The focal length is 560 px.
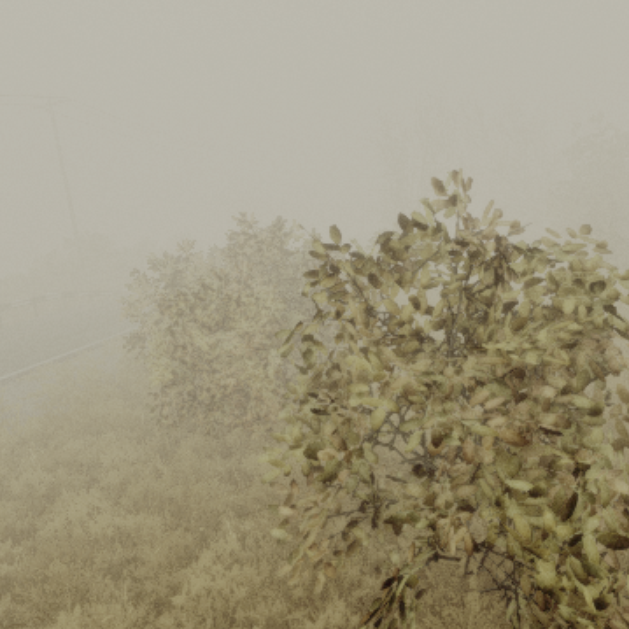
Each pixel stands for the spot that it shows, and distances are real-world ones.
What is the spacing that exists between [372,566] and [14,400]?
11.0m

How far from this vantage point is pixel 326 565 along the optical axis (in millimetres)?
5169

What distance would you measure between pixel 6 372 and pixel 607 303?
16221 millimetres

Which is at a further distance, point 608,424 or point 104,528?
point 608,424

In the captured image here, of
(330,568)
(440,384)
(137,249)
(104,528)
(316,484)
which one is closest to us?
(440,384)

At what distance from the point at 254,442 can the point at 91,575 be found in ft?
10.9

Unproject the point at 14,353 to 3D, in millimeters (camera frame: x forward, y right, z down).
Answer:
(18535, -8834, 1088)

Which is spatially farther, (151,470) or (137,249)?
(137,249)

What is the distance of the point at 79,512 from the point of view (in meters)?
7.36

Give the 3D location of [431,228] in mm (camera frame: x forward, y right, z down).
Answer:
(3751, 819, -595)

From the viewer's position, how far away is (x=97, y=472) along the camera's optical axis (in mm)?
9211

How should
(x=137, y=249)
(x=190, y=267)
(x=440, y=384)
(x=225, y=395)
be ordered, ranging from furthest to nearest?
(x=137, y=249), (x=190, y=267), (x=225, y=395), (x=440, y=384)

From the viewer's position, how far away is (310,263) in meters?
13.2

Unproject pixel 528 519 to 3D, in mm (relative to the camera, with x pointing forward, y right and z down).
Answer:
(3056, 1206, 1143)

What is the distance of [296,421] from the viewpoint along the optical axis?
523 centimetres

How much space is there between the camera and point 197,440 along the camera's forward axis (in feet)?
29.4

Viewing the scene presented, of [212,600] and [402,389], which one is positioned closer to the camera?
[402,389]

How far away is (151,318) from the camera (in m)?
13.1

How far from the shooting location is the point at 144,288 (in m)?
13.8

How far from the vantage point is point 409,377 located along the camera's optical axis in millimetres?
3586

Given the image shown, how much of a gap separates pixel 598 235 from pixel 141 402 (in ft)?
59.9
